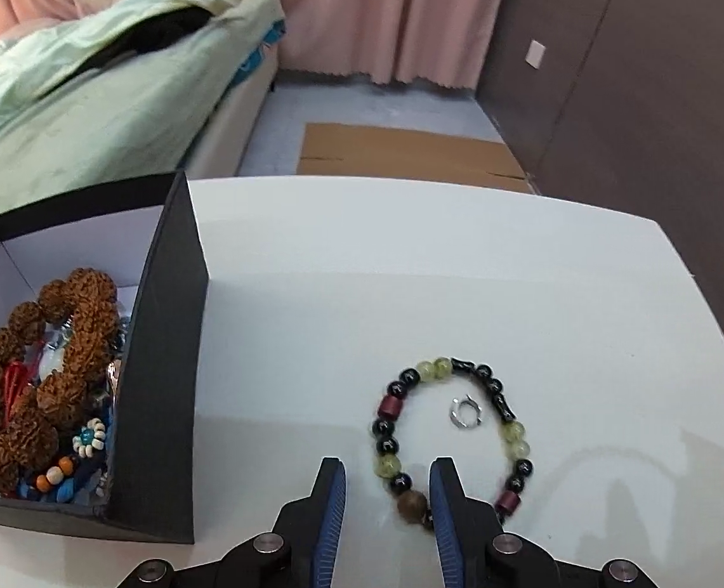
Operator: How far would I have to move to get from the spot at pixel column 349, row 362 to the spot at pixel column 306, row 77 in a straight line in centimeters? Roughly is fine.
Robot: Roughly 166 cm.
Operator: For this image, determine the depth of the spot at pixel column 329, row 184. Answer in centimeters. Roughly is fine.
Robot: Roughly 22 cm.
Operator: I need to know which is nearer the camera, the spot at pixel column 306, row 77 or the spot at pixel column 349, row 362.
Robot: The spot at pixel column 349, row 362.
